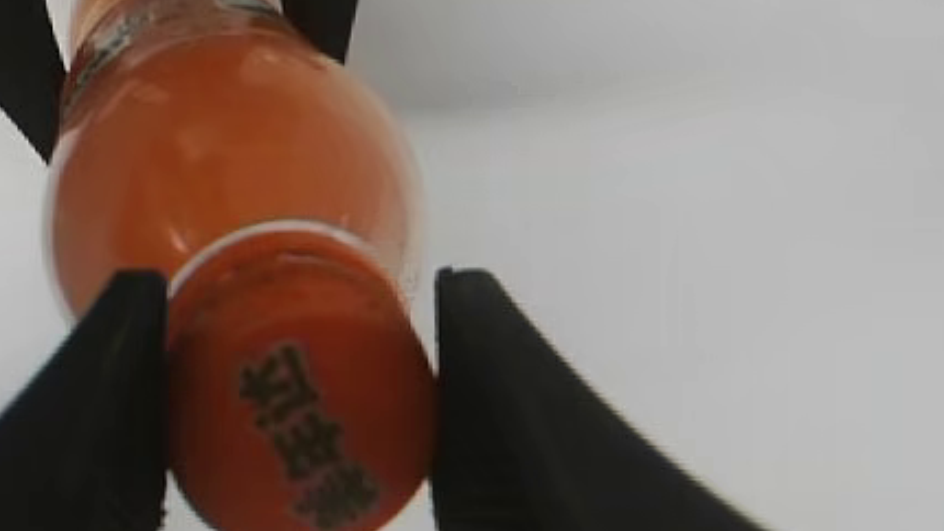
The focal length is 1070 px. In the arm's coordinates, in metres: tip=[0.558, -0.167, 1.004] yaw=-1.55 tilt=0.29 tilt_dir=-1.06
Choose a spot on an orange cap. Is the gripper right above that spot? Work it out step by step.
Orange cap: at (299, 407)
Spot straight below the gripper: (304, 362)
Offset right in the image ≈ -0.005 m
Offset up in the image ≈ 0.003 m
Image right, in the arm's axes = (cos(yaw), sin(yaw)) = (cos(-1.55), sin(-1.55)) = (0.021, -1.000)
Image up, in the arm's axes = (-sin(yaw), cos(yaw)) = (1.000, 0.021)
Move = offset right × image right + offset up × image up = -0.005 × (0.021, -1.000) + 0.003 × (1.000, 0.021) = (0.003, 0.005) m
Goal = tip + move = (0.558, -0.167) + (0.003, 0.005) = (0.561, -0.162) m
Length of the move = √(0.003² + 0.005²) = 0.006 m
Lined up (within 0.02 m)? 0.006 < 0.02, so yes
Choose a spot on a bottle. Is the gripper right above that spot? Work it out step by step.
Bottle: at (222, 132)
Spot straight below the gripper: (304, 362)
Offset right in the image ≈ -0.004 m
Offset up in the image ≈ 0.019 m
Image right, in the arm's axes = (cos(yaw), sin(yaw)) = (cos(-1.55), sin(-1.55)) = (0.021, -1.000)
Image up, in the arm's axes = (-sin(yaw), cos(yaw)) = (1.000, 0.021)
Move = offset right × image right + offset up × image up = -0.004 × (0.021, -1.000) + 0.019 × (1.000, 0.021) = (0.019, 0.004) m
Goal = tip + move = (0.558, -0.167) + (0.019, 0.004) = (0.577, -0.163) m
Length of the move = √(0.019² + 0.004²) = 0.019 m
Lined up (within 0.02 m)? 0.019 < 0.02, so yes
